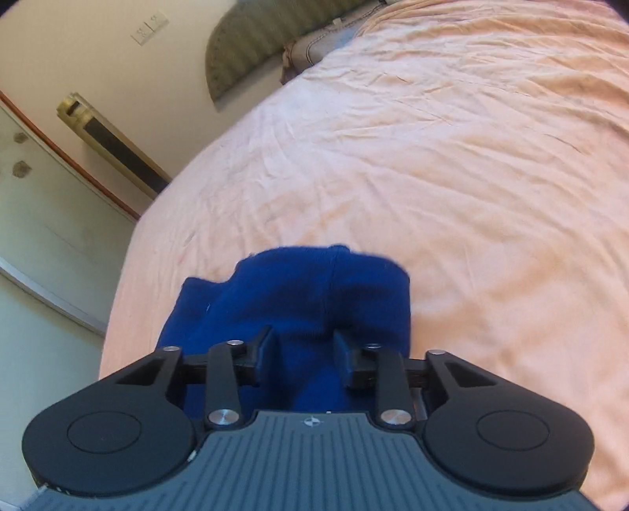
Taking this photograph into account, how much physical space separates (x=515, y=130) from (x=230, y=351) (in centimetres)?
24.6

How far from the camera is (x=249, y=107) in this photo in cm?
126.6

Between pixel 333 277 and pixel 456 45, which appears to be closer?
pixel 333 277

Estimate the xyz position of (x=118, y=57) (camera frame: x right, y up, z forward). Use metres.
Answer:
(-0.893, 0.956, 0.876)

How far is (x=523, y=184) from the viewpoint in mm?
151

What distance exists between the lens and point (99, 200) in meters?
1.20

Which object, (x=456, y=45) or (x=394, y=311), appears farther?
(x=456, y=45)

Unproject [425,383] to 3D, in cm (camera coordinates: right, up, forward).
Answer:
(3.7, -3.8, 8.3)

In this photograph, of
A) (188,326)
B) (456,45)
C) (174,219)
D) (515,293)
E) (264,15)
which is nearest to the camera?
(515,293)

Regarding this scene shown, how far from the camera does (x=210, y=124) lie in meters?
1.26

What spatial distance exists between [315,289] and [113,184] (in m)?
1.57

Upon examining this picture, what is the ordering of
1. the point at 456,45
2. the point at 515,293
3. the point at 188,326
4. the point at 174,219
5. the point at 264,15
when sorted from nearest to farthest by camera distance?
the point at 515,293 → the point at 188,326 → the point at 456,45 → the point at 174,219 → the point at 264,15

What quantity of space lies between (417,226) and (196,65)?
1.38 m

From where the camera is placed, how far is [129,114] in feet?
3.52

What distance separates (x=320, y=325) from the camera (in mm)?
135

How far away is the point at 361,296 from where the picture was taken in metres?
0.14

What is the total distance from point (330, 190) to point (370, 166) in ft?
0.14

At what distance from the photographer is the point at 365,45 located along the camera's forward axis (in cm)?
44.3

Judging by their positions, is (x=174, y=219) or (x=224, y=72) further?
(x=224, y=72)

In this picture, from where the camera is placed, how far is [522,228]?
0.14 meters

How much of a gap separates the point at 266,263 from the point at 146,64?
55.91 inches

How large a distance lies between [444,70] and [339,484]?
37.9 cm

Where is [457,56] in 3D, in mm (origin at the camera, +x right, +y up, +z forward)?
(184, 260, 265)
